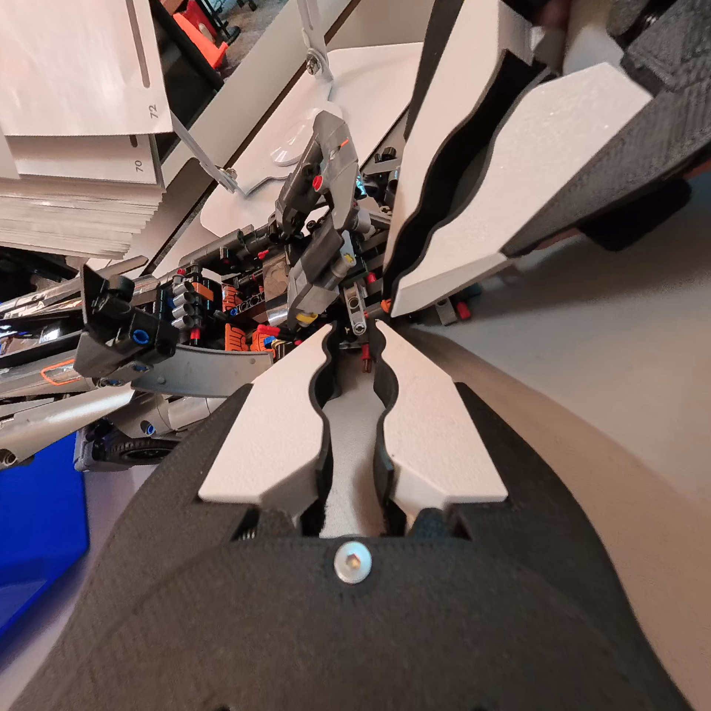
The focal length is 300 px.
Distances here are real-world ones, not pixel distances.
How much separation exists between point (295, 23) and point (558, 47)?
47.0 cm

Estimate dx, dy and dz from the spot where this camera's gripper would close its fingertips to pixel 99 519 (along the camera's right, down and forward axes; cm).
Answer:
(-19.4, 14.0, 7.4)

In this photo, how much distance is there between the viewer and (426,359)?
10.5 centimetres

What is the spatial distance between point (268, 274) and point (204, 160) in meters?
0.159

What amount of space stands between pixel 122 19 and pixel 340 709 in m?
0.168

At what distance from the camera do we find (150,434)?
0.531ft

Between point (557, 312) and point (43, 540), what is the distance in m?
0.342

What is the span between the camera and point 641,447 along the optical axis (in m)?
0.111

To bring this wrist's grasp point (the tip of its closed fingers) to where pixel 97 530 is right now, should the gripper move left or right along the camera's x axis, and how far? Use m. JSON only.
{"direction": "left", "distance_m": 0.192}

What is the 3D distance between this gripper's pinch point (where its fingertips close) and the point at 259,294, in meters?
0.062

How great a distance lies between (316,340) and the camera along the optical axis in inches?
4.57

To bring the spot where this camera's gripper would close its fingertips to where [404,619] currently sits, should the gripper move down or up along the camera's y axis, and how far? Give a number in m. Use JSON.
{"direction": "down", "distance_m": 0.054}

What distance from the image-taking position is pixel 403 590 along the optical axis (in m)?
0.046

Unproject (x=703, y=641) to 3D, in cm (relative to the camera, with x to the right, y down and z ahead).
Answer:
(10.5, 8.6, 9.0)

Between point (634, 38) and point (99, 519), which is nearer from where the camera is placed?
point (634, 38)

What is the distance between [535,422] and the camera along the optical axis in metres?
0.128

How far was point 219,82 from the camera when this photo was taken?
0.973m

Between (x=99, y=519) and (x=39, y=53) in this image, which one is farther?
(x=99, y=519)

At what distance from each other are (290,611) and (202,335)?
15.6 centimetres

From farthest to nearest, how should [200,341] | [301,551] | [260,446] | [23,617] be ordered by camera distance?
[23,617] → [200,341] → [260,446] → [301,551]

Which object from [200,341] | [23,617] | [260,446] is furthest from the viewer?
[23,617]

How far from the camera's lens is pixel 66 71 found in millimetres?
95

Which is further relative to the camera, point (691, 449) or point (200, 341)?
point (200, 341)

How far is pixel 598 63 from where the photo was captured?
7.2 centimetres

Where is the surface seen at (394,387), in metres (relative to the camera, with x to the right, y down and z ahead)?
(0.012, 0.010, 0.094)

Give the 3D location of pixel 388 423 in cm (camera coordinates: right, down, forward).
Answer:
(0.9, 1.8, 8.0)
